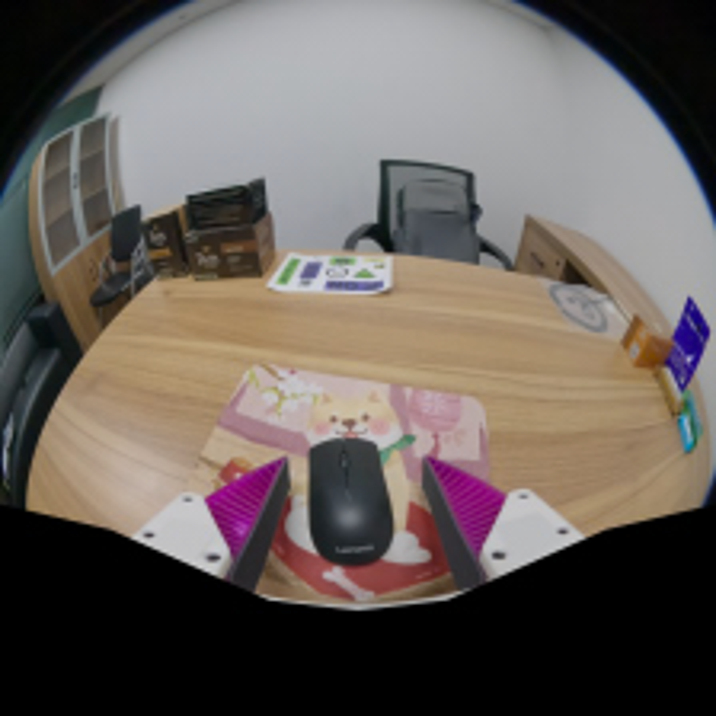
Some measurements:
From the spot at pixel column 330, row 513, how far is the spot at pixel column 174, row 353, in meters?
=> Estimated: 0.30 m.
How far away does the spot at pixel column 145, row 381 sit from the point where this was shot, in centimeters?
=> The spot at pixel column 145, row 381 sits about 28 cm away.
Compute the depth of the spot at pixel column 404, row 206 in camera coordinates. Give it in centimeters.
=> It's 95 cm away.
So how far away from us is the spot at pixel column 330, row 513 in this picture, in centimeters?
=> Looks like 17 cm.
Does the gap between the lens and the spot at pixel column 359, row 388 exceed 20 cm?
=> yes
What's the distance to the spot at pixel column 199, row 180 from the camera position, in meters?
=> Maybe 1.32 m.
